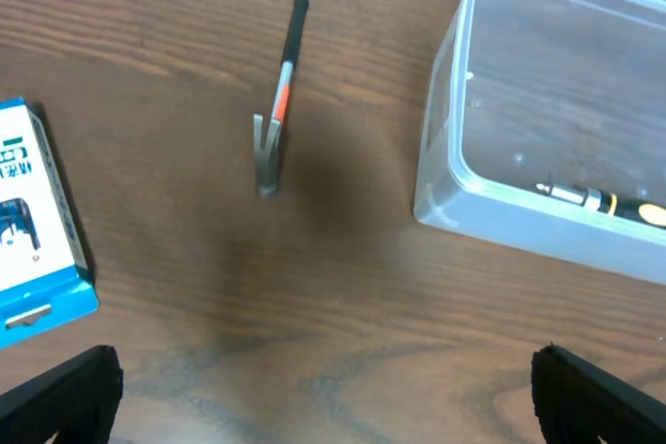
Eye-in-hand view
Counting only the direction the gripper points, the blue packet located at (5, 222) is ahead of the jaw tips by 143 mm.
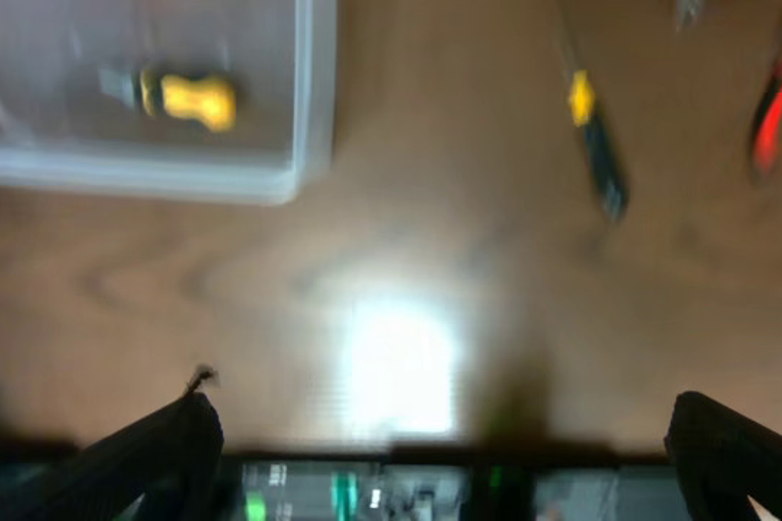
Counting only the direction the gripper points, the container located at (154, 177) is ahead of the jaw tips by 301 mm.
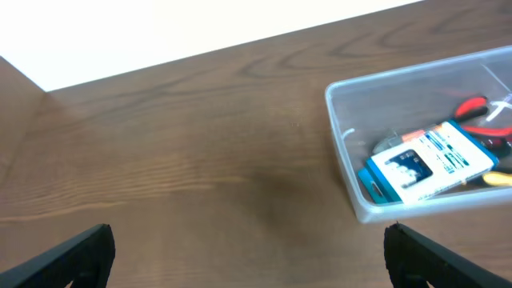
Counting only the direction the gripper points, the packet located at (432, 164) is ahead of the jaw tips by 213 mm.
